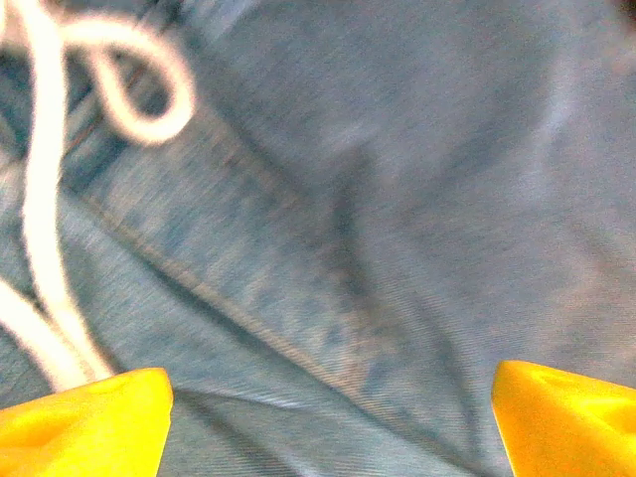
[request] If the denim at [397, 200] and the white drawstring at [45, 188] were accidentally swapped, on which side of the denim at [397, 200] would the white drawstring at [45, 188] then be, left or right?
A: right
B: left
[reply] A: right
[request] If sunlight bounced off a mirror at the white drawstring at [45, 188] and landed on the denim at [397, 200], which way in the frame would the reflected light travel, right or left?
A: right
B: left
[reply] A: right
